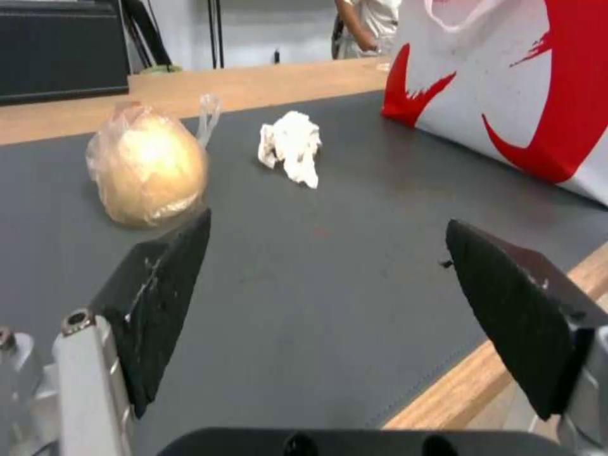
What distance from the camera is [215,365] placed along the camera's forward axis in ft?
0.548

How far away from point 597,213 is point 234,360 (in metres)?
0.363

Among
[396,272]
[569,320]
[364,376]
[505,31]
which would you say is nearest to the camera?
[569,320]

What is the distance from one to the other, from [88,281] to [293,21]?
10.538 feet

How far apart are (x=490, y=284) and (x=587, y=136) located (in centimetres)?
28.8

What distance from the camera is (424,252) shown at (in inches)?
9.71

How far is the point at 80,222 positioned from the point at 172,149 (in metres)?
0.089

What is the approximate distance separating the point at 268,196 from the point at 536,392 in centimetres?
23.8

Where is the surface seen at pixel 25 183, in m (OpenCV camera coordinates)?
(-0.260, -0.032, 0.285)

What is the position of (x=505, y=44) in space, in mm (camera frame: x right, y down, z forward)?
(197, -134, 296)

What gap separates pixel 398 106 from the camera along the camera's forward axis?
449 millimetres

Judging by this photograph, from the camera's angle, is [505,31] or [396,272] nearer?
[396,272]

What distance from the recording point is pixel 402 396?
6.36 inches

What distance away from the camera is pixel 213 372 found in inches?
6.46

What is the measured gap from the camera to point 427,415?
0.156m

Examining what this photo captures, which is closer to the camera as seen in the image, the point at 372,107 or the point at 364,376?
the point at 364,376

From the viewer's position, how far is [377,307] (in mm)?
203

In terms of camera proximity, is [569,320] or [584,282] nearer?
[569,320]

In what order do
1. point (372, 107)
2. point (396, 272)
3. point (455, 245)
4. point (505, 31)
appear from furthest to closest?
point (372, 107), point (505, 31), point (396, 272), point (455, 245)

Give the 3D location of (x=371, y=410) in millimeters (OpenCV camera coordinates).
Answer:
(35, 69, 155)

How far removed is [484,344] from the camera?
18.7 cm

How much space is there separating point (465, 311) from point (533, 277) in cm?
13.2

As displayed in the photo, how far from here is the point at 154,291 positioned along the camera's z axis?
0.086 m
